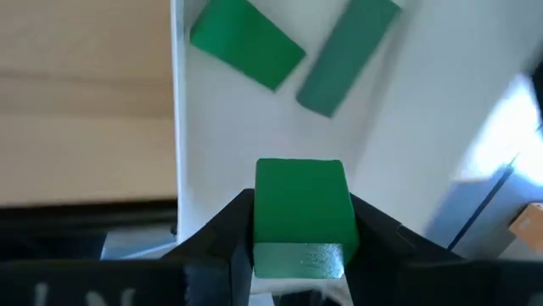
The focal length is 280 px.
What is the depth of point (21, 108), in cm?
15.6
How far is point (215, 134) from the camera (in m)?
0.19
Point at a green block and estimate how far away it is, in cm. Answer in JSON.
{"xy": [304, 228], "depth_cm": 7.7}
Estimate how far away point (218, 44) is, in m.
0.15
